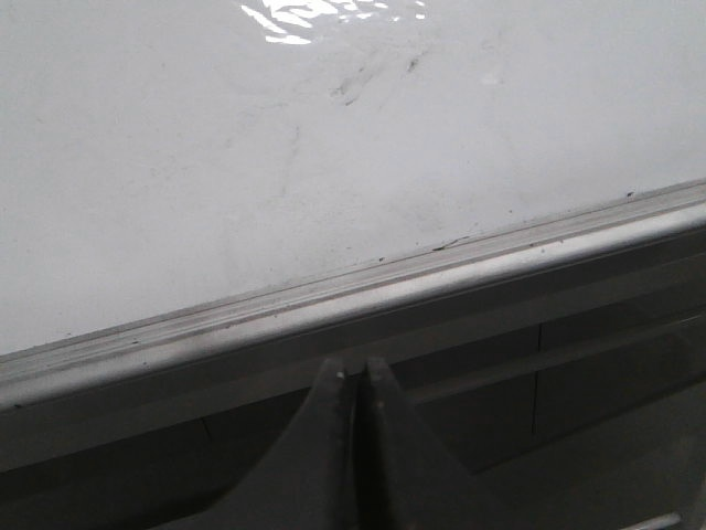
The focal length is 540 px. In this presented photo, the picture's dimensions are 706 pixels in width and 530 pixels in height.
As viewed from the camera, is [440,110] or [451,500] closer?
[451,500]

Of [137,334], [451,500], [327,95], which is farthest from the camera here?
[327,95]

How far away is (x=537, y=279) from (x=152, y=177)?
150mm

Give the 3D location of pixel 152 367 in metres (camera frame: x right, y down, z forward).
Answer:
(-0.068, 0.042, 0.185)

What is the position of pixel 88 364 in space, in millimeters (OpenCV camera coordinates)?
(-90, 41, 187)

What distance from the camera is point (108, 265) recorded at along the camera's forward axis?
0.196 m

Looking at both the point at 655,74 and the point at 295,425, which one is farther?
the point at 655,74

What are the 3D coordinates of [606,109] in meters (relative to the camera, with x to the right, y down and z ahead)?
(0.103, -0.054, 0.224)

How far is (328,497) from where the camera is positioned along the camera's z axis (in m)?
0.066

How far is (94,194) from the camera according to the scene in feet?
0.650

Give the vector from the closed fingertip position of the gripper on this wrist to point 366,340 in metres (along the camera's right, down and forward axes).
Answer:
(0.005, 0.003, 0.085)

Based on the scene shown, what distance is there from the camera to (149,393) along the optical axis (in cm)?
18.9

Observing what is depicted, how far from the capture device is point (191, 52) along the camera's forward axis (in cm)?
20.7

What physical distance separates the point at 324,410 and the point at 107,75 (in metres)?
0.168

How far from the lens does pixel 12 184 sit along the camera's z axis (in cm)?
19.6

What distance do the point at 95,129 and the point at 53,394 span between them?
0.093 metres

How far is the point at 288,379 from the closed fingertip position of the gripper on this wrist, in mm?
90

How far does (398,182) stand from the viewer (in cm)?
21.1

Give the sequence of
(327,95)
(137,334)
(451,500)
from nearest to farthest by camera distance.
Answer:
(451,500), (137,334), (327,95)

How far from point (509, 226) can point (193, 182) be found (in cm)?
12.2

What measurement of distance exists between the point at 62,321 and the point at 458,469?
0.543ft

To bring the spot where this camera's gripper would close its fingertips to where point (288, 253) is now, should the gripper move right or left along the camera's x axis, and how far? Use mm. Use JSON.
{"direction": "left", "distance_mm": 24}

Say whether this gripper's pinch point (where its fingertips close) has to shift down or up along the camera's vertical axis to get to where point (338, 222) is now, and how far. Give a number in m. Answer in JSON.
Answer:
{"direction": "up", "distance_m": 0.041}

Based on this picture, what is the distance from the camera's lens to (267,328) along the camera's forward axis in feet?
0.636

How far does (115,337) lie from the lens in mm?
191

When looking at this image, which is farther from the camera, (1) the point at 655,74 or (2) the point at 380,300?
(1) the point at 655,74

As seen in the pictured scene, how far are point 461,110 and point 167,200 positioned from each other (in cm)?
11.9
